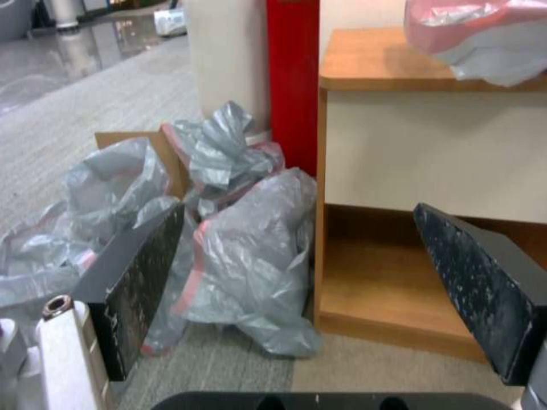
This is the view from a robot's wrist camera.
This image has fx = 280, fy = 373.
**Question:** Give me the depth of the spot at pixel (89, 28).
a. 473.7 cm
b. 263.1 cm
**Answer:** a.

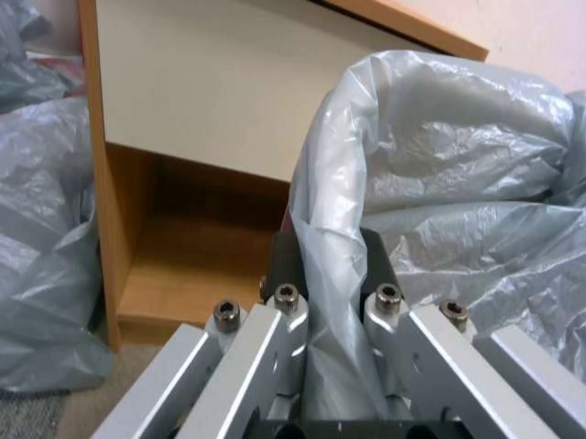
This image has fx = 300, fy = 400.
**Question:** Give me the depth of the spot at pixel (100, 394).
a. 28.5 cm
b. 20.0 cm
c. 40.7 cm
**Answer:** c.

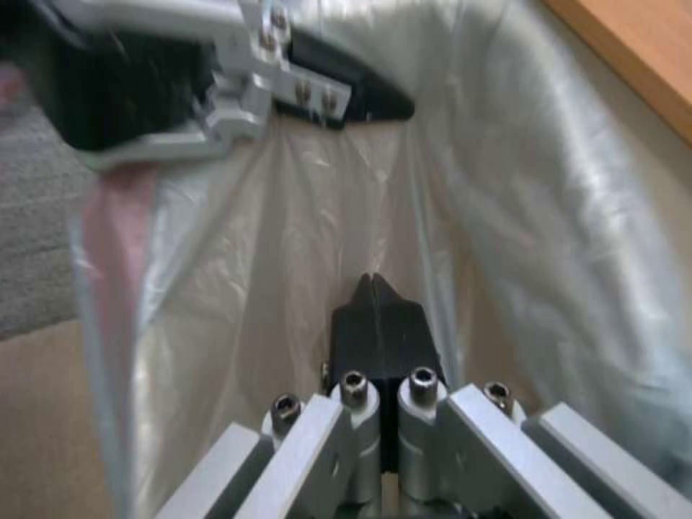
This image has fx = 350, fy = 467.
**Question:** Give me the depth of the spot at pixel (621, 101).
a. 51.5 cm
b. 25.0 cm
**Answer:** b.

